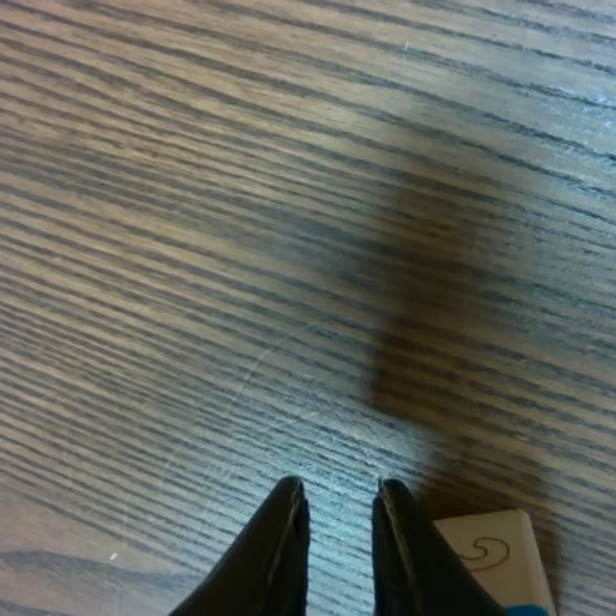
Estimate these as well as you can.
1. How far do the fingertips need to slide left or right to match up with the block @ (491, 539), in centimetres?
That's 3.0 cm right.
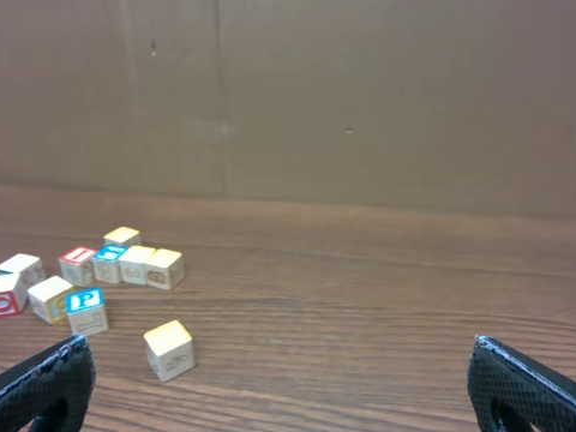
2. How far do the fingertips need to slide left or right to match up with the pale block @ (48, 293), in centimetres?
That's 21.9 cm left.
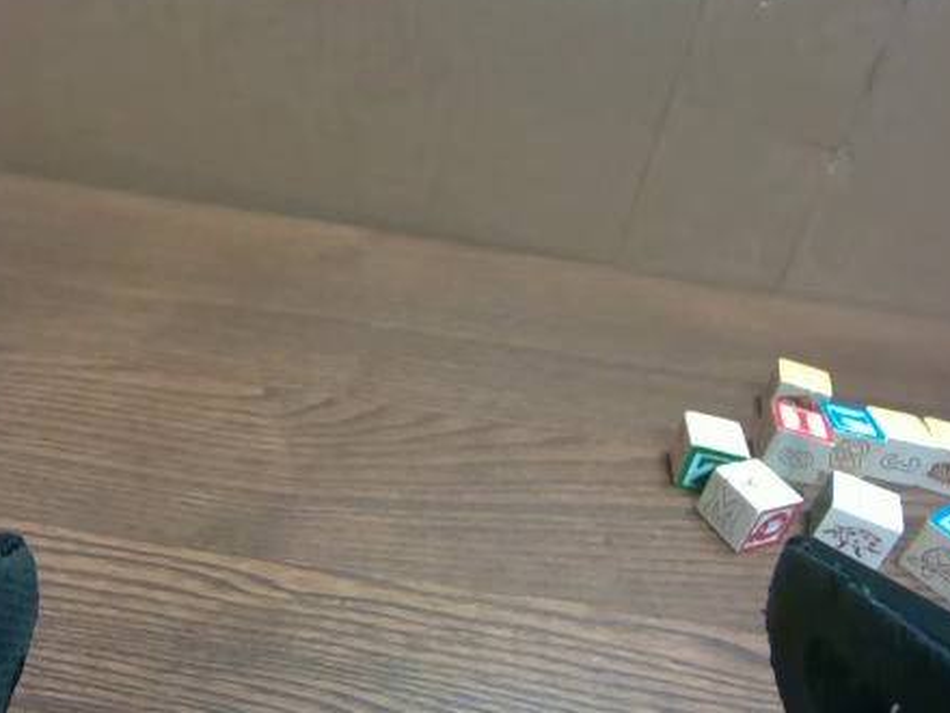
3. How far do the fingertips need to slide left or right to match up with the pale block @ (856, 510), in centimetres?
That's 22.2 cm right.
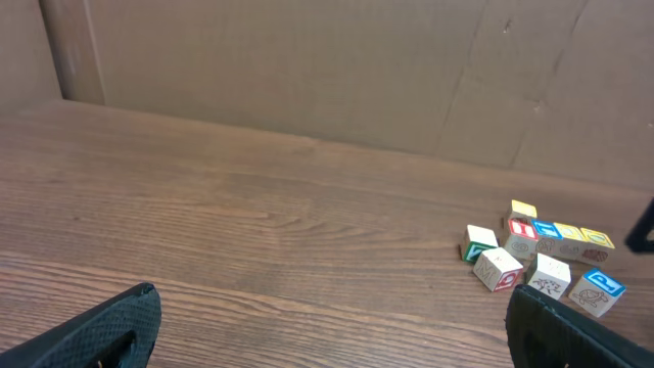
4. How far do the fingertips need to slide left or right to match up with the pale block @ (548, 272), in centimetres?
That's 22.2 cm right.
